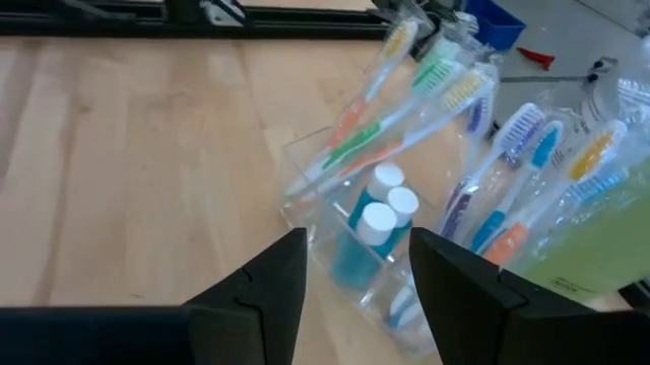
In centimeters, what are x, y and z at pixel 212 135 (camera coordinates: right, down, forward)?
(-12.5, -5.4, 36.2)

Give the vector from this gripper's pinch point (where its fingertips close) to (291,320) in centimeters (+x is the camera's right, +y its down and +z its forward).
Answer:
(-1.9, 1.6, -2.6)

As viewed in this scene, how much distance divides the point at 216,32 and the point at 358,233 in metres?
0.408

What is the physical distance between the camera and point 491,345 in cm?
6.3

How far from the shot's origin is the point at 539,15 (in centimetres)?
351.3

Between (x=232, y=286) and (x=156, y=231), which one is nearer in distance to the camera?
(x=232, y=286)

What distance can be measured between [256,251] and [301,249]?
0.205 m

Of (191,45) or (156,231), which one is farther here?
(191,45)

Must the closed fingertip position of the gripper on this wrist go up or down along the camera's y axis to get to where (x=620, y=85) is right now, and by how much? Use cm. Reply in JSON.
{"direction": "up", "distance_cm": 7.3}

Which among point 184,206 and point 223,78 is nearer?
point 184,206

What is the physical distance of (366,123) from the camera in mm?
247

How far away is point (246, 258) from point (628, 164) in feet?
0.857

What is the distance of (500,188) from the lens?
210 mm

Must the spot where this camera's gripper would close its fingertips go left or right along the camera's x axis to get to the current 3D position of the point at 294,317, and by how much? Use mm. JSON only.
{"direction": "left", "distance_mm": 19}

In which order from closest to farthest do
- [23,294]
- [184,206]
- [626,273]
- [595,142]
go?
[595,142] → [626,273] → [23,294] → [184,206]

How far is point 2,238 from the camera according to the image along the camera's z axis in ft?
0.816

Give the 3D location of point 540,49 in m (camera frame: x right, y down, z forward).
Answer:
(1.960, -1.229, 2.958)

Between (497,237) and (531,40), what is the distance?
12.018 ft

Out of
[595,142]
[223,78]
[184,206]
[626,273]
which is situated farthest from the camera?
[223,78]

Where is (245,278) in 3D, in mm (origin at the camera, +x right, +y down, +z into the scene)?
(-17, 20, 69)

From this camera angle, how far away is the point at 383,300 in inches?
10.39

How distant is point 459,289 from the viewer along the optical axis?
0.242ft

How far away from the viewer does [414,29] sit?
0.215 m

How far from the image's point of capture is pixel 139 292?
24.4 centimetres

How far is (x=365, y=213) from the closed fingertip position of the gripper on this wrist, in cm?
10.4

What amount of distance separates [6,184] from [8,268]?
0.277 feet

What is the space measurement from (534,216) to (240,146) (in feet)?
0.920
